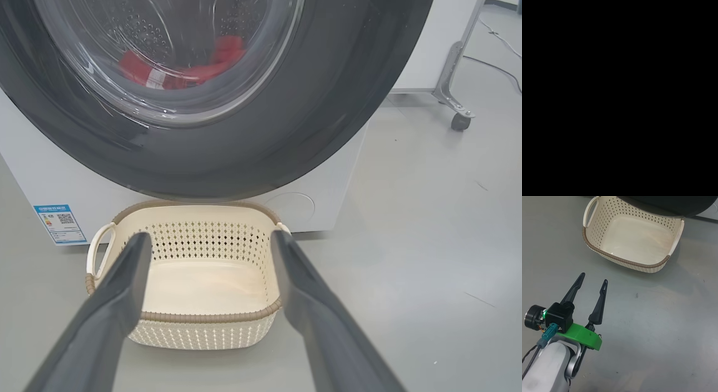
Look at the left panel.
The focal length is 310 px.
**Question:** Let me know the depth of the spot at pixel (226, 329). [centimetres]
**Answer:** 37 cm

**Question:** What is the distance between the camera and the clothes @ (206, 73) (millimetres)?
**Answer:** 439 mm

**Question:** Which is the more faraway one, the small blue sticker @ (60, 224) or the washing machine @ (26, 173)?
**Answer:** the small blue sticker

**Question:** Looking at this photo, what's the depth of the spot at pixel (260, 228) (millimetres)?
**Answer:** 532 mm

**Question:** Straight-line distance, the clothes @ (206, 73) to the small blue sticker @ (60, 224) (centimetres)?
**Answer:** 38 cm

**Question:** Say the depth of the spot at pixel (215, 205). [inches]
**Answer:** 21 in

